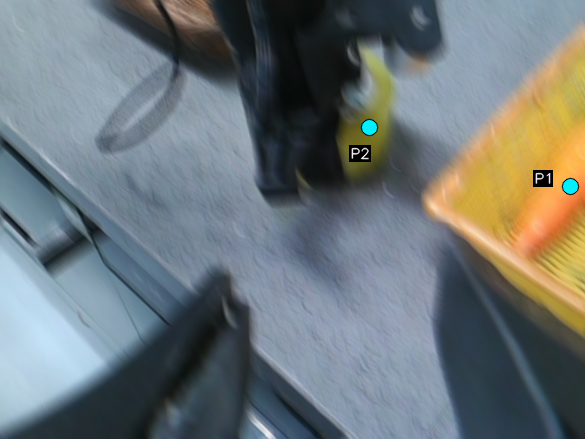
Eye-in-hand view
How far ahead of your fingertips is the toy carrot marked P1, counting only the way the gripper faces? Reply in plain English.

I'd say 247 millimetres.

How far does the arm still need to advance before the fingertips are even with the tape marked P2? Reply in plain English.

Around 274 millimetres to go.

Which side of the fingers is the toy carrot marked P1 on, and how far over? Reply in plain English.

Best guess: 157 millimetres to the right.

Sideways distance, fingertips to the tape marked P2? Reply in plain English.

Something like 23 millimetres to the right.

